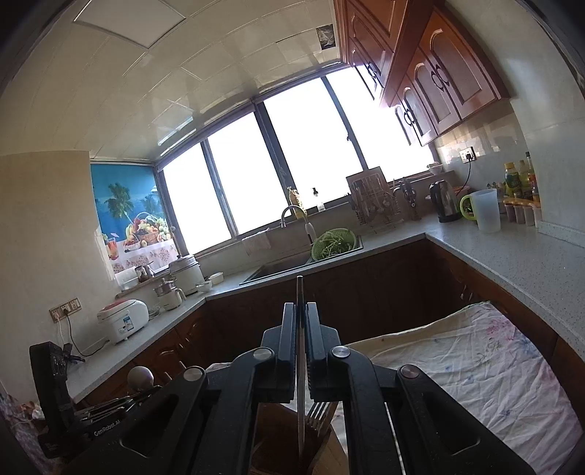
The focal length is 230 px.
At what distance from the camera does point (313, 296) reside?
125.9 centimetres

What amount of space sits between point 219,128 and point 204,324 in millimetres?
1782

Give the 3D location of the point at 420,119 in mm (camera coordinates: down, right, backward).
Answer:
(-802, 749, -1050)

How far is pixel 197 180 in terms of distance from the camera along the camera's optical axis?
2085 millimetres

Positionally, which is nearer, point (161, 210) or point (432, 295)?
point (432, 295)

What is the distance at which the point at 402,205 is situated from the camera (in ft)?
4.56

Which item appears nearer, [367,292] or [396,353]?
[396,353]

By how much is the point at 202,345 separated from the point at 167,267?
1.08 meters

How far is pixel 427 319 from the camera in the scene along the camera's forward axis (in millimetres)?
1119

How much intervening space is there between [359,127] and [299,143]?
53.7 cm

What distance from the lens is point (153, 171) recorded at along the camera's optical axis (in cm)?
205.5

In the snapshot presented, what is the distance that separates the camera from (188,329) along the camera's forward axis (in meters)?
1.20

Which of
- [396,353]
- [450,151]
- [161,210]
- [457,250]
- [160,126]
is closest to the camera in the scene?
[396,353]

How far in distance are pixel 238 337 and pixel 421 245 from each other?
129.0 cm

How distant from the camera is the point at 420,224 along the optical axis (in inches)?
47.40

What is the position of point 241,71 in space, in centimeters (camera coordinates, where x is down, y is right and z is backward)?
(-136.7, -42.2, -127.3)

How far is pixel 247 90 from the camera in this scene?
1.61 meters

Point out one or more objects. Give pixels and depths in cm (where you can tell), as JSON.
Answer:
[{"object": "thin metal utensil", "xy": [300, 365]}, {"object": "fork", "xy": [317, 413], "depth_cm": 18.0}, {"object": "holder", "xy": [281, 431], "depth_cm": 19.8}]
